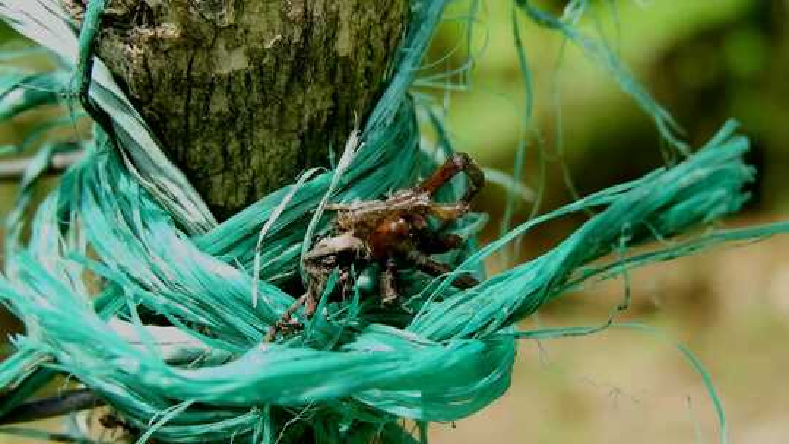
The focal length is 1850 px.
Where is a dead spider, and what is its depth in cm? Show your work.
Pixel: (389, 238)
Opposite edges: (266, 338), (482, 177)
Apparent size = √((482 - 266)² + (338 - 177)²) = 269 px
Physical size ≈ 3.5 cm
Distance from the camera = focal length × physical size / apparent size = 1850 × 3.5 / 269 = 24.1 cm
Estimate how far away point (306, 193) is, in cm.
24.5
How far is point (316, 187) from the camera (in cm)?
24.5
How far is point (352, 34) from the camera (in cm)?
24.2
